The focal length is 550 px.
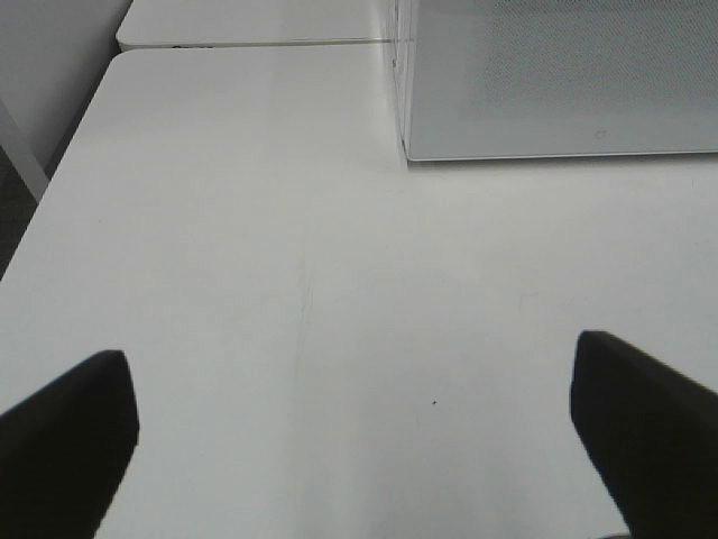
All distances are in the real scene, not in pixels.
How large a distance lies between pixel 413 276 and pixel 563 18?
0.234 metres

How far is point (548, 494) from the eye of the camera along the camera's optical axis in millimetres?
349

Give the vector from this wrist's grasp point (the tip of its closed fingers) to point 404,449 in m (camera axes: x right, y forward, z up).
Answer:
(0.032, 0.249, -0.104)

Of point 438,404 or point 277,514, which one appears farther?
point 438,404

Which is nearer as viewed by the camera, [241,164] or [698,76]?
[698,76]

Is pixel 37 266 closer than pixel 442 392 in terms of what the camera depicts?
No

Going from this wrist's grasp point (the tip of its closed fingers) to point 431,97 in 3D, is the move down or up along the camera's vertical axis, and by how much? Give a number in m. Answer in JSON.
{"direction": "up", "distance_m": 0.159}

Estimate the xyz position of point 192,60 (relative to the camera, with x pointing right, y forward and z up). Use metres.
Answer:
(-0.205, 0.695, 0.230)

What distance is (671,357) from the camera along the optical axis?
1.340ft

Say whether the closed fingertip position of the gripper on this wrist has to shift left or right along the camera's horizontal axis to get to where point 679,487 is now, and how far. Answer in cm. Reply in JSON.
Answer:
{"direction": "right", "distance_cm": 5.1}

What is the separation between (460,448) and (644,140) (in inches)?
13.63

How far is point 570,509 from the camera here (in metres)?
0.343

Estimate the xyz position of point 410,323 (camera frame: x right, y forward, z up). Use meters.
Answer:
(0.042, 0.434, -0.062)

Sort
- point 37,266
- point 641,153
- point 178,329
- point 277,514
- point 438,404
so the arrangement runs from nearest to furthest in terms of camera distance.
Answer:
point 277,514 → point 438,404 → point 178,329 → point 37,266 → point 641,153

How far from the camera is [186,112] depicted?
2.045ft

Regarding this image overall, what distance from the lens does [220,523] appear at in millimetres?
344

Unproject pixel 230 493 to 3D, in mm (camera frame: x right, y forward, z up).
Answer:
(-80, 355, -158)

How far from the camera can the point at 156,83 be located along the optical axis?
66.2cm

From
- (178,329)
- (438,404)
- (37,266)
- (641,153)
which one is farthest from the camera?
(641,153)

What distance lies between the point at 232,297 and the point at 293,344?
0.070 m

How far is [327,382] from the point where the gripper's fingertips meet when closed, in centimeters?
29.2

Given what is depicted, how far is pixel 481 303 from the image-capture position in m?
0.444

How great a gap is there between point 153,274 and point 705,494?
0.452 meters

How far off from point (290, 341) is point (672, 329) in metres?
0.291

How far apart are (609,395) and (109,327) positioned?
16.30 inches

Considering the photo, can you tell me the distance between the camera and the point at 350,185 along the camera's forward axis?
53.8 centimetres

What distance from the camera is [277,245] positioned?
0.491 m
